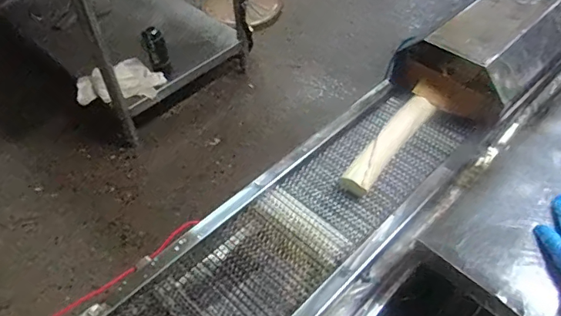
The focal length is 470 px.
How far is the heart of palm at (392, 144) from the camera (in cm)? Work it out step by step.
Edges: (425, 98), (347, 191)
Real size ≈ 20.3 cm
Apparent size = √((425 - 347)² + (191 - 98)²) = 121 px
Depth = focal length × real size / apparent size = 470 × 20.3 / 121 = 78.9 cm
